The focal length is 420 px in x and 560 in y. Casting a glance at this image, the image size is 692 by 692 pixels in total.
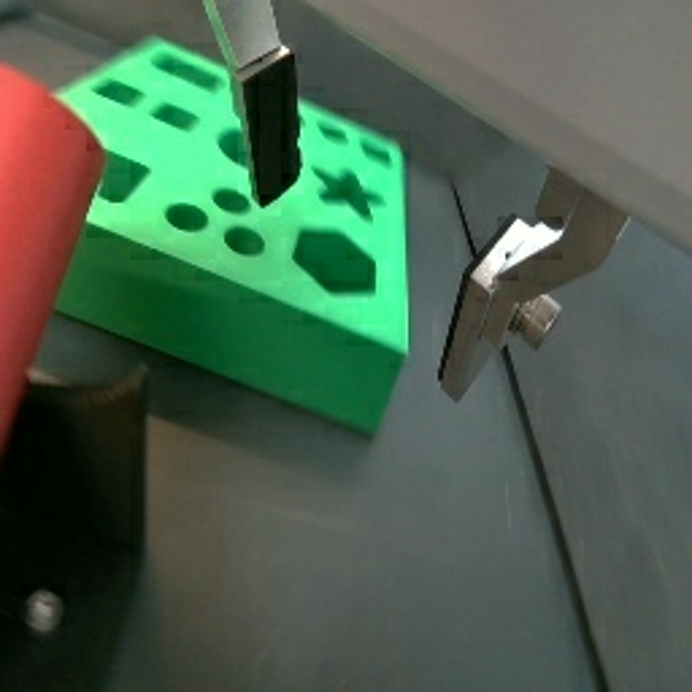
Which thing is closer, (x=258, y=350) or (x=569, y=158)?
(x=569, y=158)

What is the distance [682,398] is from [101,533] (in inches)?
11.56

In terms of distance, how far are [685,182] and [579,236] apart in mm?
27

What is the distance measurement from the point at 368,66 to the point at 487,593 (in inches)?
16.72

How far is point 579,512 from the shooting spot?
232mm

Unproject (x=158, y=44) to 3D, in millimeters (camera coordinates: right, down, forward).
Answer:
(-154, -193, 357)

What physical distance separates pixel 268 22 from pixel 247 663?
16.8 centimetres

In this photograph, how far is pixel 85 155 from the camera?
12.9cm

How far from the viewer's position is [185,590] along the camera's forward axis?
16.5 centimetres

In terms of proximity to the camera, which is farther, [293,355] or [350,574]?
[293,355]

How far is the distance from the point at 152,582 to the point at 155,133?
0.666ft

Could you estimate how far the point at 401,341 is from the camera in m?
0.22

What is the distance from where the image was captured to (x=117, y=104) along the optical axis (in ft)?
0.90

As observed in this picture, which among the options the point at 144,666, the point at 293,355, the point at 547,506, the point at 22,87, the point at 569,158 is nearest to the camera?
the point at 569,158

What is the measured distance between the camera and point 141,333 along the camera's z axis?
0.22 metres

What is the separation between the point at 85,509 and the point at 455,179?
0.48 m

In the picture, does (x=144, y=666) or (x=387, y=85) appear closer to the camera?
(x=144, y=666)

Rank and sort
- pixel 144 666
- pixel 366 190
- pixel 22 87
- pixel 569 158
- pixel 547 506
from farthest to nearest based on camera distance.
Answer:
pixel 366 190 > pixel 547 506 > pixel 144 666 > pixel 22 87 > pixel 569 158

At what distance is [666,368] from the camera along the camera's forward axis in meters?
0.25

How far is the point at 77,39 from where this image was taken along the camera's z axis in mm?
436

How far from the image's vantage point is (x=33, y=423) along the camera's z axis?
0.13 m

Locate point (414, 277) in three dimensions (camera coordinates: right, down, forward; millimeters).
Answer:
(66, -44, 361)

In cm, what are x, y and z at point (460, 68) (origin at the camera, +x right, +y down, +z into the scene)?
(2.4, -4.0, 8.1)
